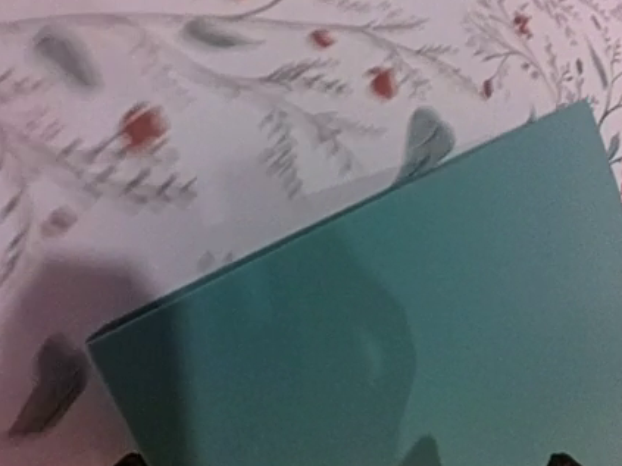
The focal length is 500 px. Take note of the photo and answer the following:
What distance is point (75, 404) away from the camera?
4.02 inches

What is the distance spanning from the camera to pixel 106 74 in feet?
0.374

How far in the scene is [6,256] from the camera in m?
0.099

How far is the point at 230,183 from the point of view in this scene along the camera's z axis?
127 millimetres

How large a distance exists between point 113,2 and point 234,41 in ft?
0.116

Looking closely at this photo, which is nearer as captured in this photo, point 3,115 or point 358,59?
point 3,115

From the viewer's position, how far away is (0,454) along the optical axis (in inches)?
3.60

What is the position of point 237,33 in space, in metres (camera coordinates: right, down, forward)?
(-0.021, -0.056, 0.132)

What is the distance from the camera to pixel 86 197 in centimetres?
10.9

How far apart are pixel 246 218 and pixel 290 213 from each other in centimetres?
1.3

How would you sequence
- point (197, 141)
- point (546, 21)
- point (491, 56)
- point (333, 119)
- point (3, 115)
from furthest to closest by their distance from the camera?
point (546, 21)
point (491, 56)
point (333, 119)
point (197, 141)
point (3, 115)

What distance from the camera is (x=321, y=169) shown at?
0.140m

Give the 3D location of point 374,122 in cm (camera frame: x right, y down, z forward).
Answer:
(1.9, -3.4, 15.1)

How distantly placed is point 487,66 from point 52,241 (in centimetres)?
16.5

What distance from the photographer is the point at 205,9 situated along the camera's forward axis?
128 millimetres

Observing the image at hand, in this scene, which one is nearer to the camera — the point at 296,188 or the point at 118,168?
the point at 118,168

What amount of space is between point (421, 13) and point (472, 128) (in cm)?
4.7
